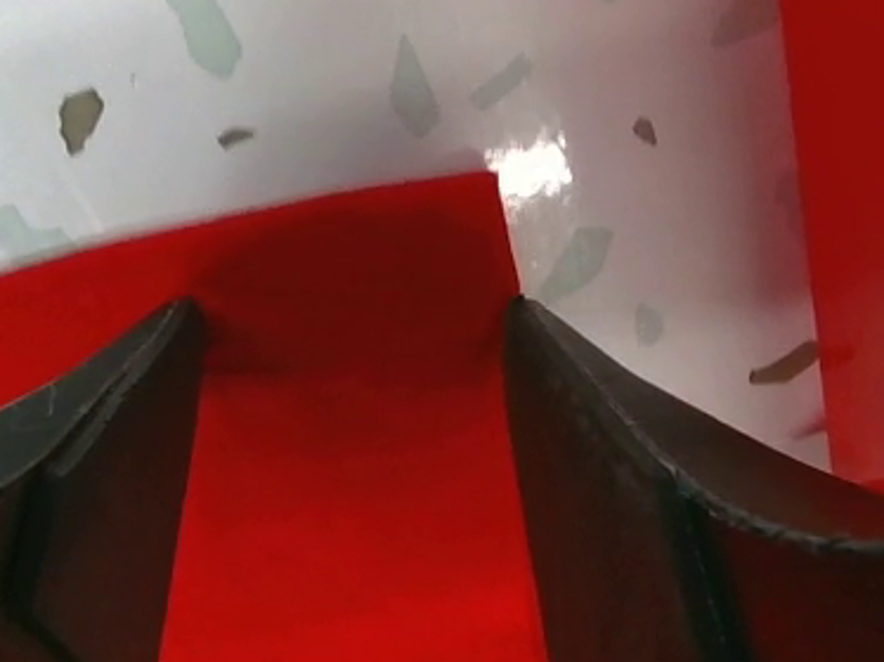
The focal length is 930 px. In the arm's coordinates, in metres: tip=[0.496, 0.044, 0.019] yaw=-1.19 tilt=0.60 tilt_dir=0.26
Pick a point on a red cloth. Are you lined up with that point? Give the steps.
Red cloth: pixel (355, 604)
Where the gripper would land, going straight down: (346, 313)
Error right in the image ≈ 0.003 m
Error up in the image ≈ -0.058 m
Image right, in the arm's axes = (cos(yaw), sin(yaw)) = (cos(-1.19), sin(-1.19)) = (0.372, -0.928)
Image up, in the arm's axes = (-sin(yaw), cos(yaw)) = (0.928, 0.372)
Move = error right * image right + error up * image up = 0.003 * (0.372, -0.928) + (-0.058) * (0.928, 0.372) = (-0.053, -0.024) m
New position = tip + move = (0.496, 0.044) + (-0.053, -0.024) = (0.443, 0.020) m
Length of the move = sqrt((-0.053)^2 + (-0.024)^2) = 0.058 m
Lined up (within 0.02 m)? 0.058 >= 0.02, so no
